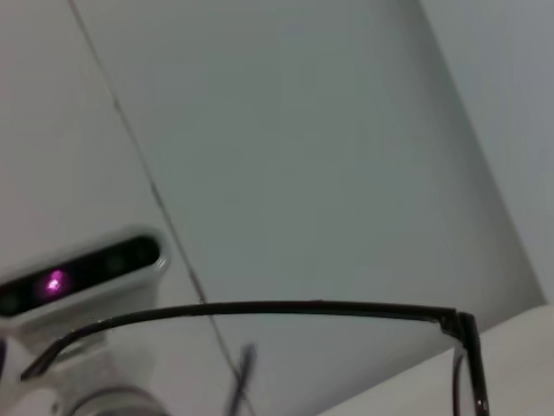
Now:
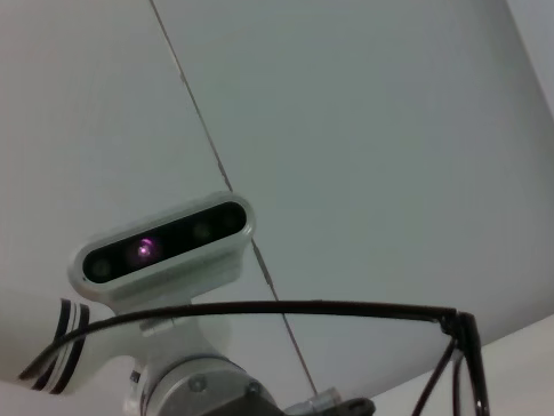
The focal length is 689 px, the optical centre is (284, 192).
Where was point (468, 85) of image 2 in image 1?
[399, 108]
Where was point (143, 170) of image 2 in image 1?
[73, 195]
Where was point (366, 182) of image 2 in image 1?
[300, 204]
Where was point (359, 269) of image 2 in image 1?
[295, 291]
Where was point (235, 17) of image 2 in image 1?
[167, 41]
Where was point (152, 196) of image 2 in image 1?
[83, 221]
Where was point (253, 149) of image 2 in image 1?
[186, 172]
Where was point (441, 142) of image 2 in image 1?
[373, 164]
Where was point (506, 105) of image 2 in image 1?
[435, 128]
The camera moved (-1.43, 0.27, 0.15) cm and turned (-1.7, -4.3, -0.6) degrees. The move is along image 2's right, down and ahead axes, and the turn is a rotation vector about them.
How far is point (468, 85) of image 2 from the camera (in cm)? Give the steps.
In image 1: (399, 108)
Lens distortion: small
Without the rotation = (399, 108) rotated by (1.7, 4.3, 0.6) degrees = (455, 87)
Parallax in x = 455 - 468 = -13 px
Pixels from centre = 455 - 284 = 171 px
Depth = (focal length * move right - pixels from centre * move ahead) / parallax = (689 * (-1.43) - 171 * 0.15) / (-13) = (-985.27 - 25.65) / (-13) = -1010.92 / (-13) = 77.8 cm
